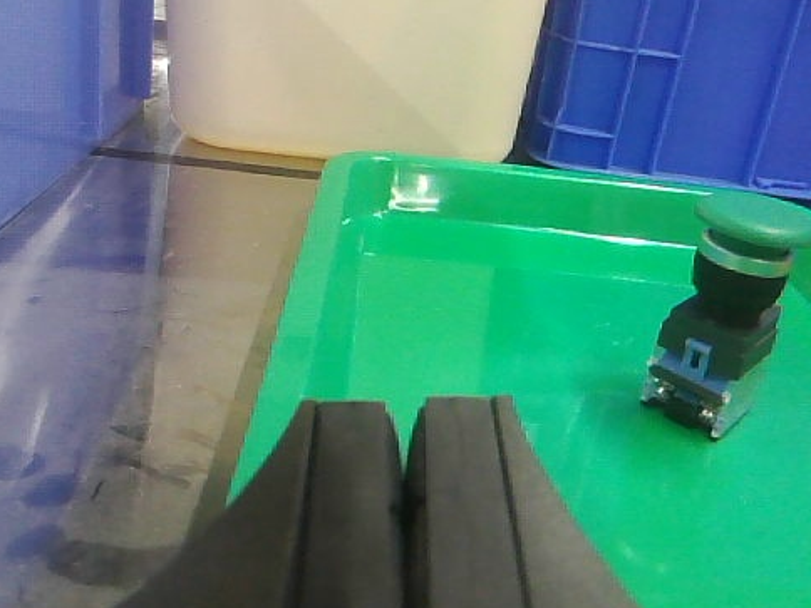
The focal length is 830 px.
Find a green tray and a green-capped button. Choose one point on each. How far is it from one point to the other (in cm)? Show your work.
Green tray: at (691, 533), depth ≈ 23.3 cm
Green-capped button: at (728, 312), depth ≈ 26.6 cm
Gap across the image ≈ 6.4 cm
Depth gap = 26.6 − 23.3 = 3.3 cm
Straight-line distance = √(gap across the image² + depth gap²) = √(6.4² + 3.3²) = 7.2 cm
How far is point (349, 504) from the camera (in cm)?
8.8
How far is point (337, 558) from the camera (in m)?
0.080
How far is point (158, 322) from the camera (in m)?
0.306
